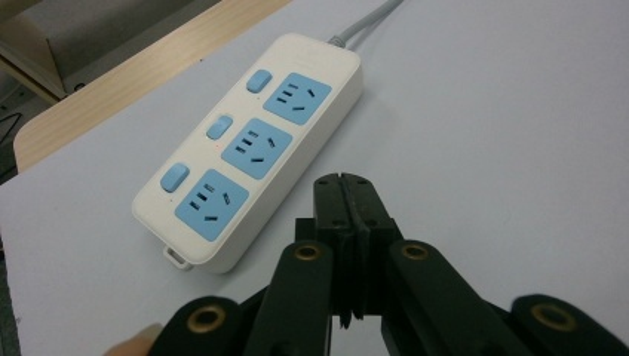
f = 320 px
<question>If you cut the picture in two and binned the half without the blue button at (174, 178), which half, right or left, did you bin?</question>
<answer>right</answer>
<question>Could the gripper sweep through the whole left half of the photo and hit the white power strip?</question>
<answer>yes</answer>
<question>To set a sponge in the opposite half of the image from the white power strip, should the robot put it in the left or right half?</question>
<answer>right</answer>
